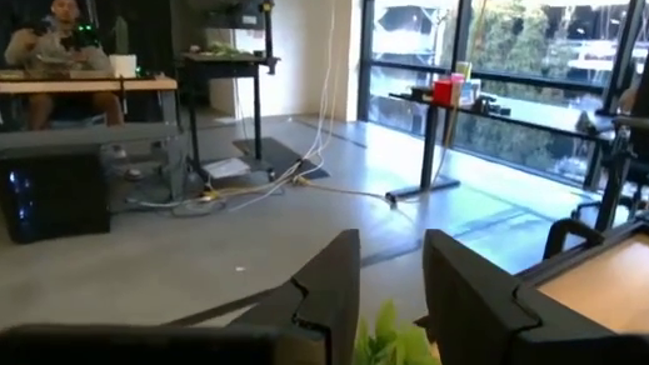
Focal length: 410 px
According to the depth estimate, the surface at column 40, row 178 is 223 cm from the camera.
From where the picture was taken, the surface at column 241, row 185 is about 313 cm away.
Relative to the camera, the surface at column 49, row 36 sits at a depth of 245 cm.
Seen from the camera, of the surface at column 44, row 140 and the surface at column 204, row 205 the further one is the surface at column 204, row 205.
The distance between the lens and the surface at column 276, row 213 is 273 cm.
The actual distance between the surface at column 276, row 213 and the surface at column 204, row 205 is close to 50 cm.
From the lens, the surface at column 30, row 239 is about 228 cm away.
